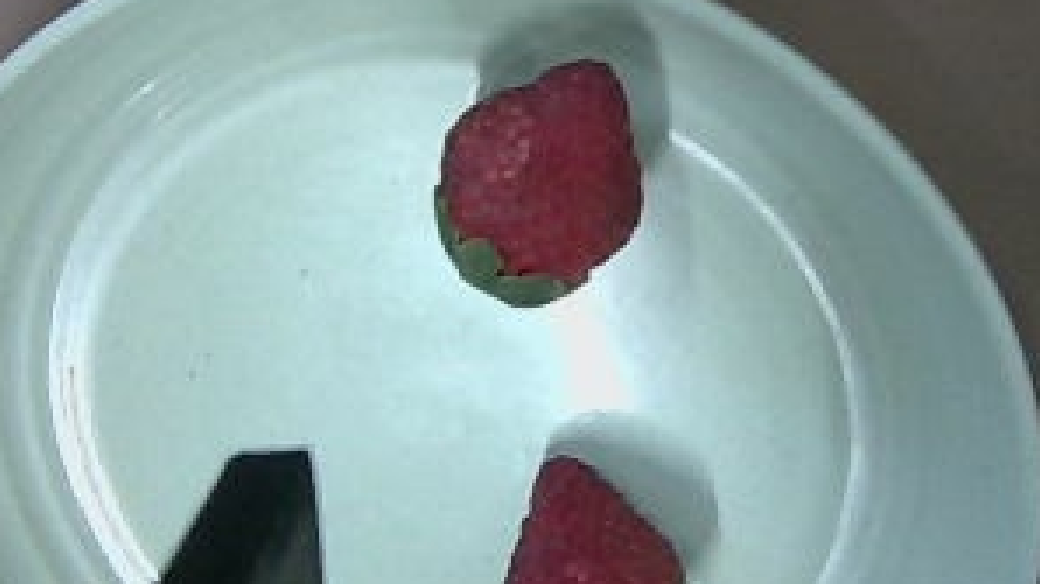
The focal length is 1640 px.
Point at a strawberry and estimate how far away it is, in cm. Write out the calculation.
Position in the image: (541, 197)
Opposite edges: (443, 231), (632, 148)
Size in the image = √((632 − 443)² + (231 − 148)²) = 206 px
True size ≈ 3.1 cm
Depth = focal length × true size / size in the image = 1640 × 3.1 / 206 = 24.7 cm
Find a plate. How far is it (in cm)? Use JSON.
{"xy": [159, 260], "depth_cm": 27.6}
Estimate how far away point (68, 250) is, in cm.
27.2
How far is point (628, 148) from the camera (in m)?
0.247
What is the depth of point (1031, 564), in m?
0.262
